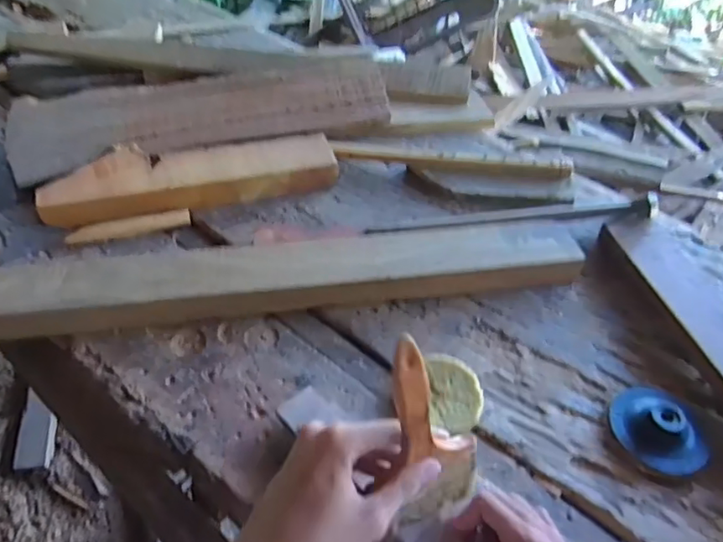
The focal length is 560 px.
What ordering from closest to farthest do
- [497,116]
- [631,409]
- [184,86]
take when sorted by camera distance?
1. [631,409]
2. [184,86]
3. [497,116]

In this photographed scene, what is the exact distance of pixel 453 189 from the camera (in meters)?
0.75

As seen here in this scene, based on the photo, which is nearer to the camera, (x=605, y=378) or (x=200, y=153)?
(x=605, y=378)

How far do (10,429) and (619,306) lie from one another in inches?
48.39

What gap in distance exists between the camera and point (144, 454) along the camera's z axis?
0.50 metres

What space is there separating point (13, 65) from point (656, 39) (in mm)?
2253

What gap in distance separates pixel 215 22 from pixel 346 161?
1.701 ft

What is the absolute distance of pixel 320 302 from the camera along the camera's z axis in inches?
23.46

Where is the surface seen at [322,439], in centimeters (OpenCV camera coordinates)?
(-2.5, 10.8, 35.9)

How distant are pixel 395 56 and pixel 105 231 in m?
0.60

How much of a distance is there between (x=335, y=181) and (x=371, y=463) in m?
0.43

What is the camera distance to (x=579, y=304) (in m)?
0.64

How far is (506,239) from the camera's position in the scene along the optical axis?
654 millimetres

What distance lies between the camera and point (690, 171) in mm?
1453

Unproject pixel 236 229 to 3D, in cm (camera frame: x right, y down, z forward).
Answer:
(-15.5, -5.1, 69.0)

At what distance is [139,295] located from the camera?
0.54 m

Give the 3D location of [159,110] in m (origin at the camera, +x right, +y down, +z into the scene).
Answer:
(-0.283, -0.226, 0.783)

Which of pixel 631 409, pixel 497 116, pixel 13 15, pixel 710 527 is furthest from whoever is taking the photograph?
pixel 497 116

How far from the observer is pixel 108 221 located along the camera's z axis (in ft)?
2.18

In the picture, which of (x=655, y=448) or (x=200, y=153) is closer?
(x=655, y=448)

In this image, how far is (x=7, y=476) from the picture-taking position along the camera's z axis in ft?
3.75

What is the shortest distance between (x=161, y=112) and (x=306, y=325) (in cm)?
40.2

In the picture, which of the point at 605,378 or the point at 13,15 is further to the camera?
the point at 13,15
